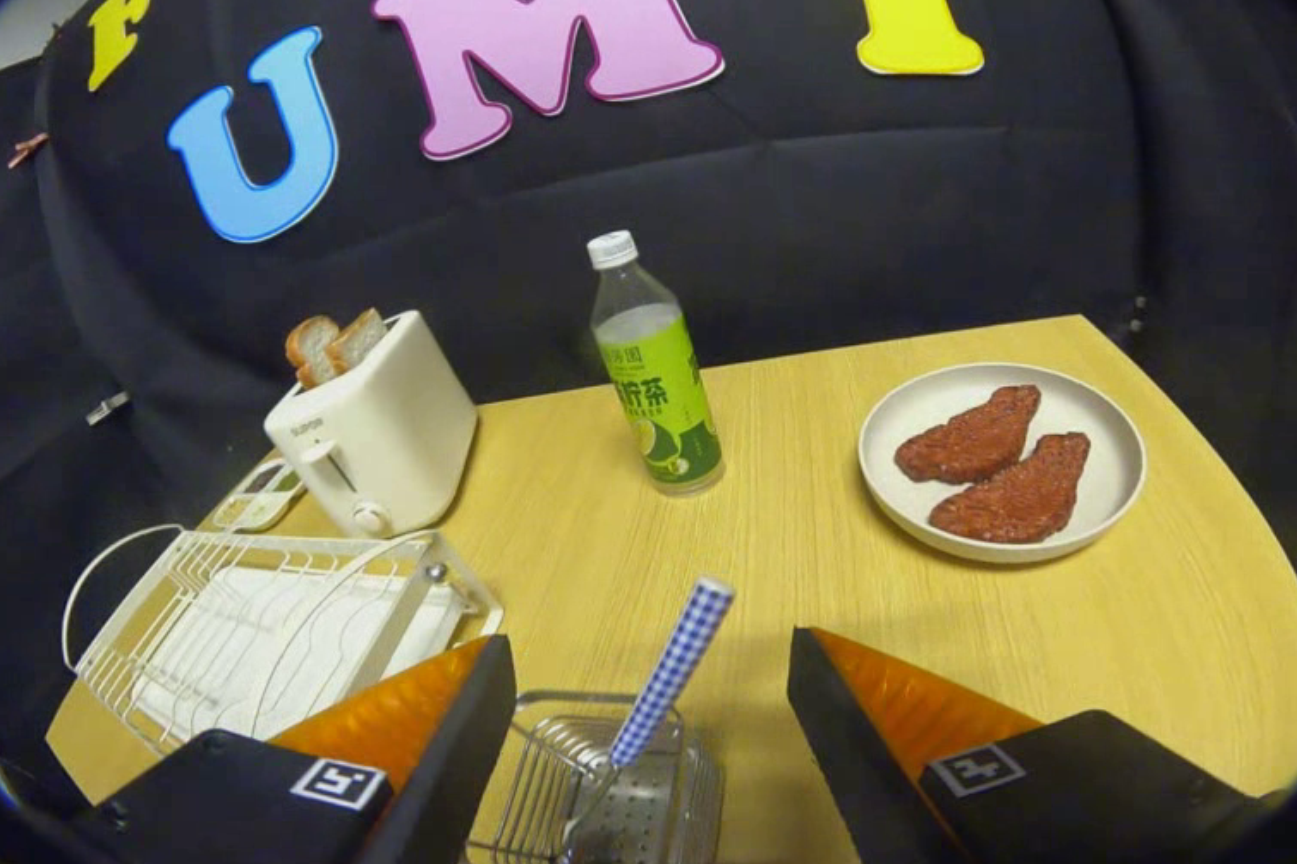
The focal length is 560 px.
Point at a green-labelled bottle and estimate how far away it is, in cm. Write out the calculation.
Location: (643, 337)
Endpoints: (608, 377), (693, 348)
Size in the image = sqrt((693 - 608)**2 + (377 - 348)**2) = 90 px
Actual size ~ 5.6 cm
Depth = focal length * actual size / size in the image = 560 * 5.6 / 90 = 34.8 cm
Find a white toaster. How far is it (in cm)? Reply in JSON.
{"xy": [368, 432], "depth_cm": 38.3}
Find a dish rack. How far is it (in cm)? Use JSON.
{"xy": [261, 624], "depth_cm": 37.4}
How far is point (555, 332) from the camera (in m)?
0.636
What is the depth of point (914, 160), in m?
0.492
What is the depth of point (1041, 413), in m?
0.339
